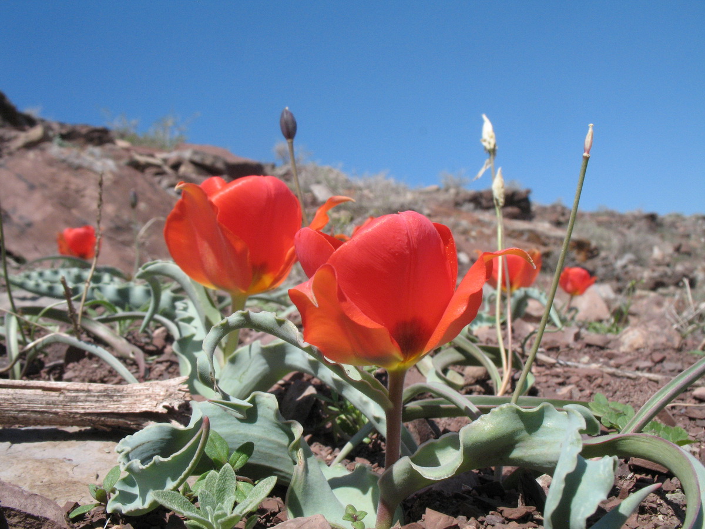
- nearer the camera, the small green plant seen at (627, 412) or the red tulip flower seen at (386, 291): the red tulip flower
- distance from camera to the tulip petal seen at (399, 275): 23.7 cm
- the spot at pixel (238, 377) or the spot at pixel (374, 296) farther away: the spot at pixel (238, 377)
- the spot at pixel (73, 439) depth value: 36.5 cm
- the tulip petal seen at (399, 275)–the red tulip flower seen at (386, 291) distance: 0.8 cm
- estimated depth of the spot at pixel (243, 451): 28.7 cm
